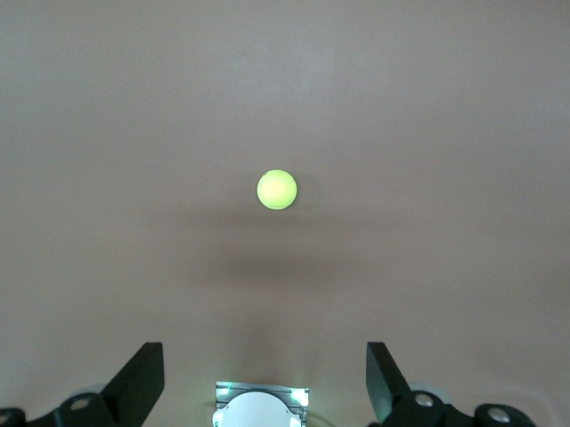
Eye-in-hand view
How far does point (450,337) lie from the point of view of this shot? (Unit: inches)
I'd estimate 26.2 in.
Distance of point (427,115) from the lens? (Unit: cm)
Estimated at 56.1 cm.
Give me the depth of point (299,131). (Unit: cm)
That's 57.3 cm.
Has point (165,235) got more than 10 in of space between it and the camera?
Yes
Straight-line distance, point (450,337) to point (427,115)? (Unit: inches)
Just about 16.7 in.
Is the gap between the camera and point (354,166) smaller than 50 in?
Yes
